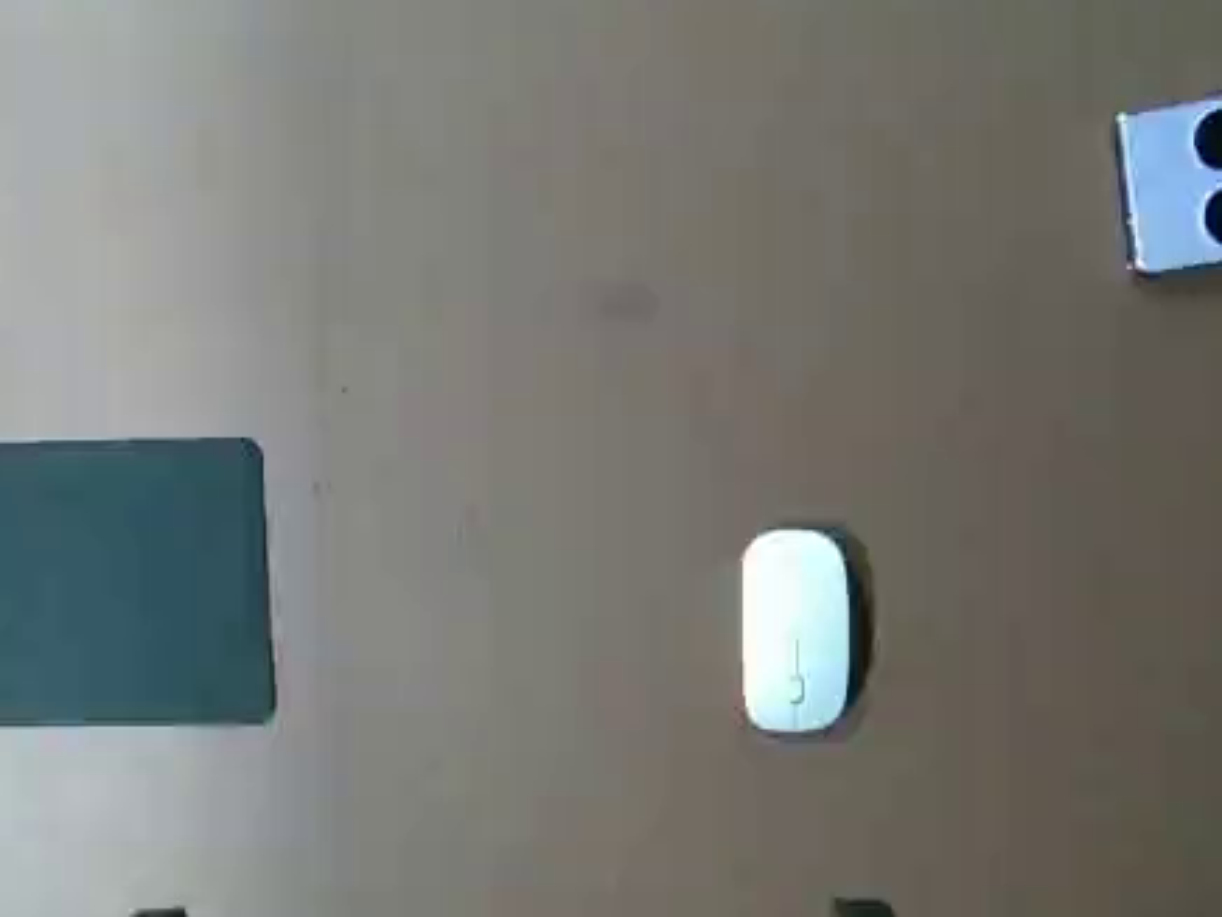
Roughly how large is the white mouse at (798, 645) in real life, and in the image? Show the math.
Actual span ≈ 11.3 cm
Edge pixels: (798, 531), (798, 733)
Span in the image = 733 - 531 = 202 px
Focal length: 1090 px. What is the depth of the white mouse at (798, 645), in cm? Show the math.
Distance = focal length * actual span / span in the image = 1090 * 11.3 / 202 = 61.0 cm
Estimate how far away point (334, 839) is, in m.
0.625
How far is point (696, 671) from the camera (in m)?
0.612
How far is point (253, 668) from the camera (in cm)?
61.7
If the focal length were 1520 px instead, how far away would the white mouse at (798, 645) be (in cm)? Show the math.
Distance = focal length * actual span / span in the image = 1520 * 11.3 / 202 = 85.0 cm
